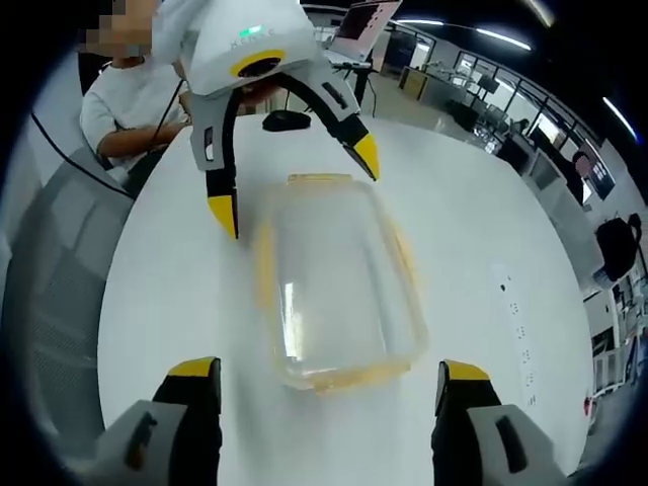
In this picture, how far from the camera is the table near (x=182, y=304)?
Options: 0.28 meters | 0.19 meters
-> 0.19 meters
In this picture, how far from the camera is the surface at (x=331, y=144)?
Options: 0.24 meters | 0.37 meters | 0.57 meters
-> 0.37 meters
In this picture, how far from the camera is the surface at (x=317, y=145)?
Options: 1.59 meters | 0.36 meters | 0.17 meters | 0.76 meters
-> 0.36 meters
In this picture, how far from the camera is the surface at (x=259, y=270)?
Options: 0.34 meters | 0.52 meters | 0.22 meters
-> 0.22 meters
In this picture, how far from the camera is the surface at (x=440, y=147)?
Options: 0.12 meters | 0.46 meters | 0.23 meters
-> 0.46 meters
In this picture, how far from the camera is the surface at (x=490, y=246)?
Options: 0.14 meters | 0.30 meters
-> 0.30 meters
